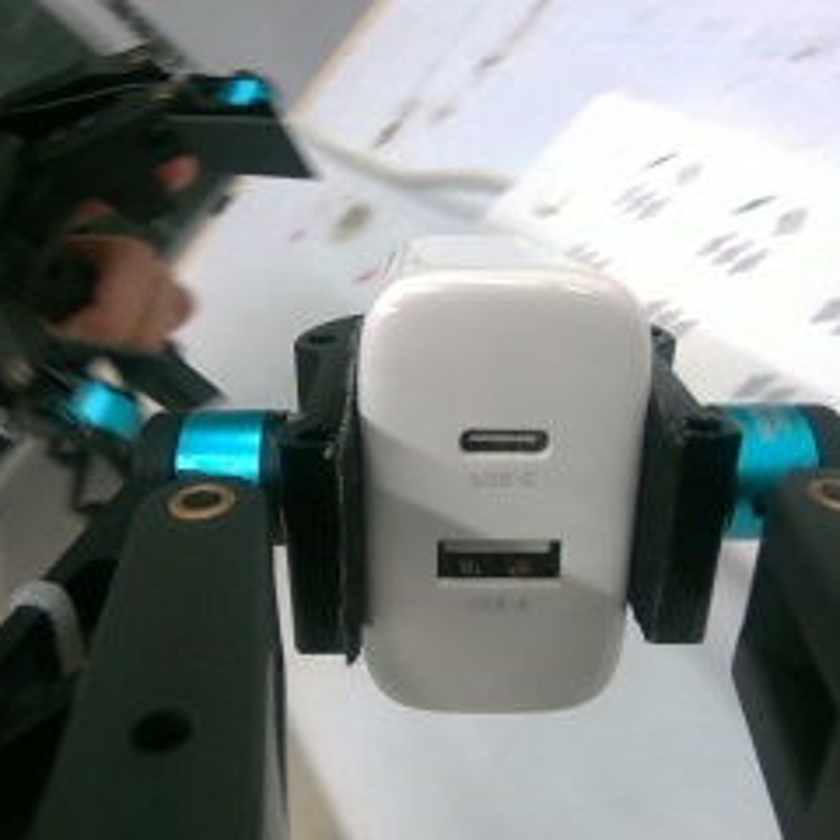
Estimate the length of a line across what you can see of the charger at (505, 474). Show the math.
Physical span ~ 3.3 cm
Opposite edges: (365, 474), (635, 474)
Apparent span = 635 - 365 = 270 px
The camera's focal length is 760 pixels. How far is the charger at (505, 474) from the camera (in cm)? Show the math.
Depth = focal length * physical span / apparent span = 760 * 3.3 / 270 = 9.3 cm
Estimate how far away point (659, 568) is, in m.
0.091
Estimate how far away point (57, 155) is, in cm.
21.9
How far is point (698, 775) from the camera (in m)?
0.176
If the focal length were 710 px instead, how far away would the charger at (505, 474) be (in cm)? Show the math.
Depth = focal length * physical span / apparent span = 710 * 3.3 / 270 = 8.7 cm
